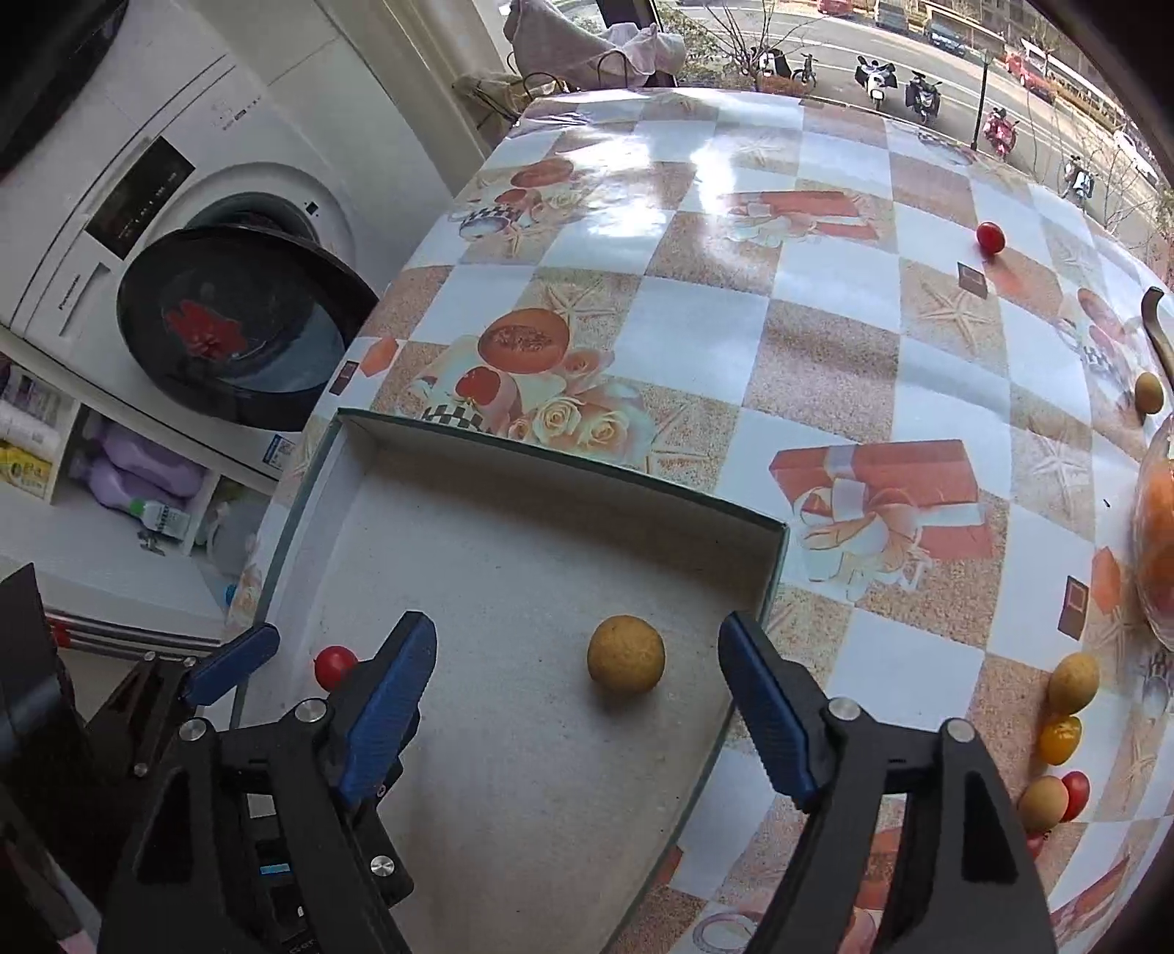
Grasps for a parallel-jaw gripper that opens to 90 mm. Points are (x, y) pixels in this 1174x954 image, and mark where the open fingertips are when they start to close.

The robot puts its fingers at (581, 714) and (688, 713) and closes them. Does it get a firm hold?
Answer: No

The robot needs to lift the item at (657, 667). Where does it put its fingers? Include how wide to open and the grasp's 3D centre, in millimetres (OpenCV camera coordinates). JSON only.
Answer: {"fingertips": [[622, 587], [638, 720]], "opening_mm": 50, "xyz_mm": [20, 55, 156]}

